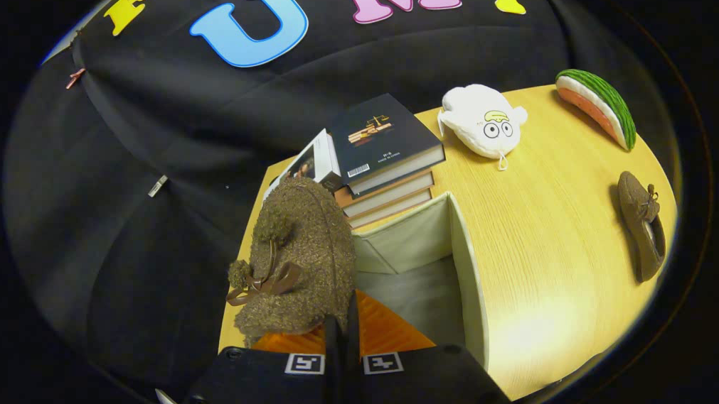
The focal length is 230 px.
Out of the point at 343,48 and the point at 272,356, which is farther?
the point at 343,48

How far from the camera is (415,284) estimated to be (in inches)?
12.14

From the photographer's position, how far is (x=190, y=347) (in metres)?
0.490

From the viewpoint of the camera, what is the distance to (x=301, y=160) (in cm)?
50.0

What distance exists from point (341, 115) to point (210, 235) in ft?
2.431

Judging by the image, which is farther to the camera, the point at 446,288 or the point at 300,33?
the point at 300,33

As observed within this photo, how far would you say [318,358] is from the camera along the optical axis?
0.067 metres

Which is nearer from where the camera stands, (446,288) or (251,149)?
(446,288)

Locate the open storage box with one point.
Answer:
(469,267)

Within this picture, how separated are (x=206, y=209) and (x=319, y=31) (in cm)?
83.9

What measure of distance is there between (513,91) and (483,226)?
21.14 inches

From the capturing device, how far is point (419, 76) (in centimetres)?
59.8

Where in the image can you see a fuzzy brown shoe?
(299, 260)

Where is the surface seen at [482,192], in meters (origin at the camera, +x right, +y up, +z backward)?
(0.219, 0.018, -0.373)

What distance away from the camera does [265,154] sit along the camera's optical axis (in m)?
0.766

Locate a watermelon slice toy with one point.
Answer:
(597, 107)

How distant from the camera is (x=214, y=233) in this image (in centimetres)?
81.9

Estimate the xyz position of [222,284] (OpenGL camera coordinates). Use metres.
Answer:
(-0.536, -0.383, -0.760)

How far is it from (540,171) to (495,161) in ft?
0.329

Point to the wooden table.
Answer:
(544, 217)

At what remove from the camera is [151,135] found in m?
0.556
